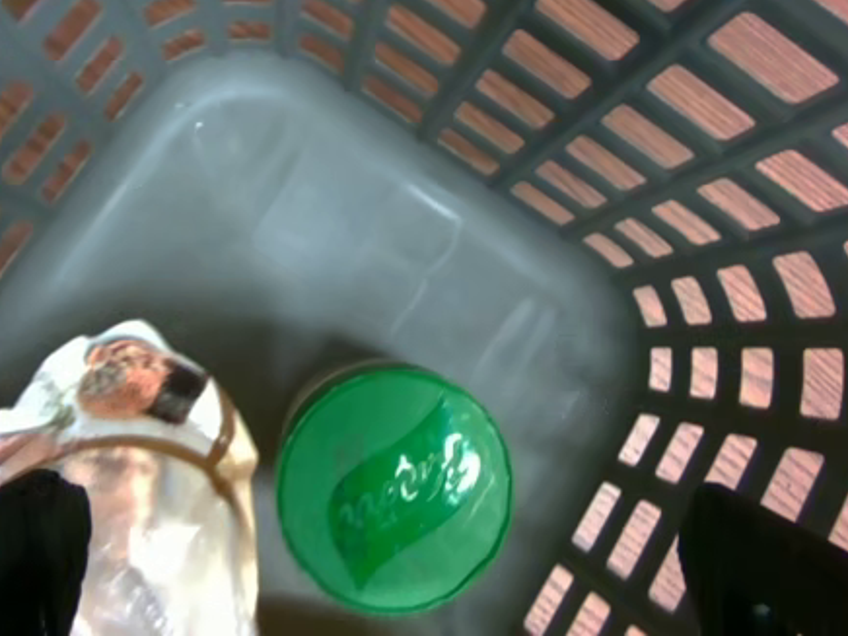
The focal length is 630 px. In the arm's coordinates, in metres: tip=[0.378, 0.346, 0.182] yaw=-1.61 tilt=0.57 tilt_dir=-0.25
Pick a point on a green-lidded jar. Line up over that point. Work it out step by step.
Green-lidded jar: at (395, 477)
Where the gripper would land: (337, 441)
Gap right in the picture ≈ 0.016 m
Gap up in the picture ≈ -0.010 m
Picture right, in the arm's axes = (cos(yaw), sin(yaw)) = (cos(-1.61), sin(-1.61)) = (-0.039, -0.999)
Picture up, in the arm's axes = (-sin(yaw), cos(yaw)) = (0.999, -0.039)
Move = gap right × picture right + gap up × picture up = 0.016 × (-0.039, -0.999) + (-0.010) × (0.999, -0.039) = (-0.011, -0.016) m
Target = tip + move = (0.378, 0.346) + (-0.011, -0.016) = (0.367, 0.330) m
Distance to move = √((-0.011)² + (-0.016)²) = 0.019 m
Lined up to begin with (within 0.02 m)? 0.019 < 0.02, so yes
